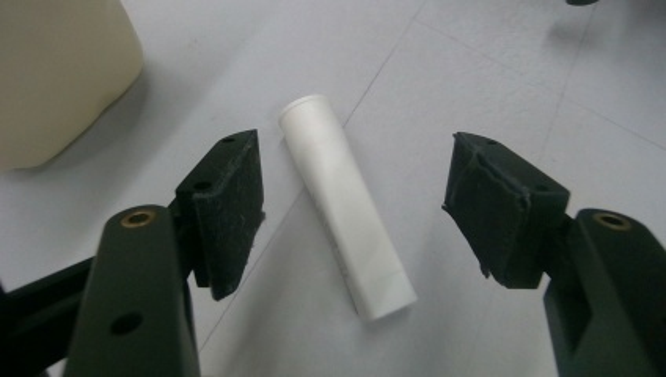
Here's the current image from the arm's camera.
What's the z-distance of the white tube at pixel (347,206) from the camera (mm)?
128 millimetres.
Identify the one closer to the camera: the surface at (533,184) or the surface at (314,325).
The surface at (533,184).
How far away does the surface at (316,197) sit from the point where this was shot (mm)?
134 millimetres.
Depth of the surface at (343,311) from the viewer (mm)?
135 millimetres.
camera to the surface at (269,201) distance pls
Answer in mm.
147 millimetres.
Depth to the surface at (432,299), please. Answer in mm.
140 millimetres.
